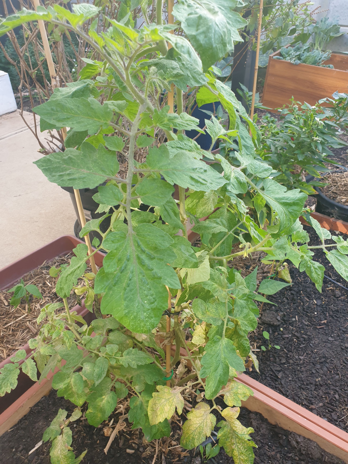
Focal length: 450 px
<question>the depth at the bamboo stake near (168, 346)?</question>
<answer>0.949 m</answer>
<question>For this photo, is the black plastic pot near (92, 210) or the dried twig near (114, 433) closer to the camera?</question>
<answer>the dried twig</answer>
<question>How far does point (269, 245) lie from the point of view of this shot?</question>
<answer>0.848 m</answer>
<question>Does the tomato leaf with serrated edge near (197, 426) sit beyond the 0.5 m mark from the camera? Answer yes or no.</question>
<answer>yes</answer>
